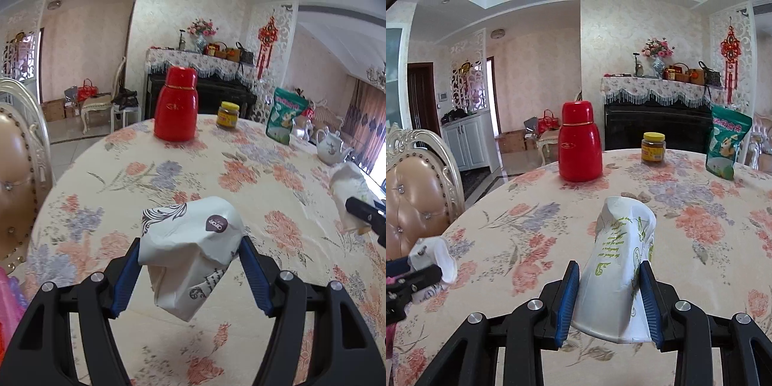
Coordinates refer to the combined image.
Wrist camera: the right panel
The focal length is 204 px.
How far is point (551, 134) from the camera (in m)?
2.664
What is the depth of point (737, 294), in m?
0.270
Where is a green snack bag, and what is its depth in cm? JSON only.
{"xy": [726, 145], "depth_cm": 57.4}
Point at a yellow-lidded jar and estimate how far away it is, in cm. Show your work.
Location: (653, 148)
Edges: (640, 147), (665, 148)
Apparent span = sqrt((665 - 640)**2 + (148 - 147)**2) = 25 px
Actual span ~ 8.8 cm
Distance = focal length * actual span / apparent span = 204 * 8.8 / 25 = 71.8 cm
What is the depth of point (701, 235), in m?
0.395
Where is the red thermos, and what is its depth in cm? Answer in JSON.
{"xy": [579, 145], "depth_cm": 54.2}
